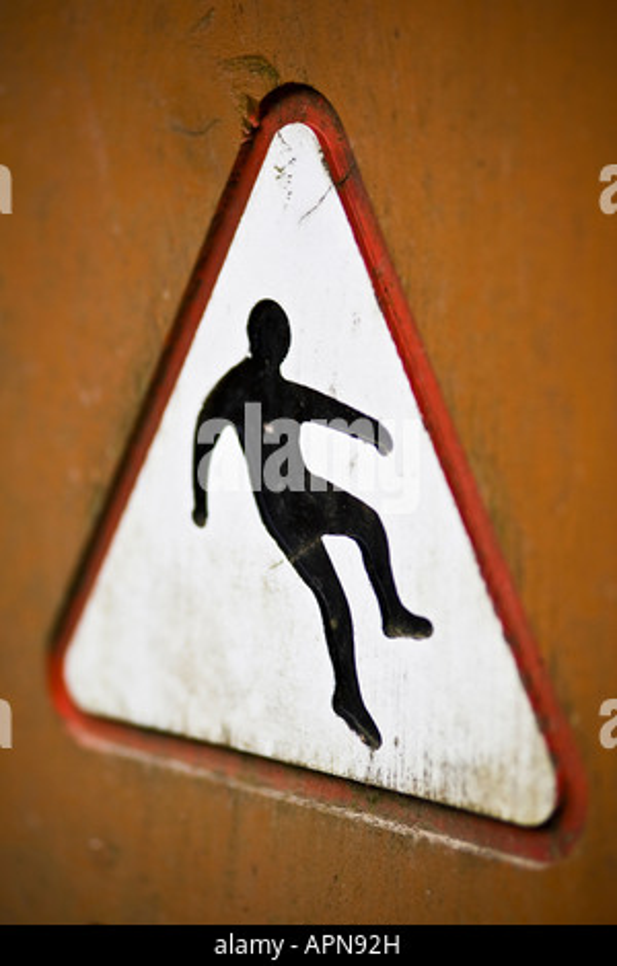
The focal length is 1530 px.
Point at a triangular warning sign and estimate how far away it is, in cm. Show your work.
Position in the image: (325, 551)
Edge pixels: (264, 107), (375, 786)
Size in pixels = sqrt((375 - 264)^2 + (786 - 107)^2) = 688 px
Physical size ≈ 17.5 cm
Distance = focal length * physical size / size in pixels = 1530 * 17.5 / 688 = 38.9 cm
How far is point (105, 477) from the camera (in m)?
0.441
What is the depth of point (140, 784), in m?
0.442
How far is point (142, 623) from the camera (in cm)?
43.0
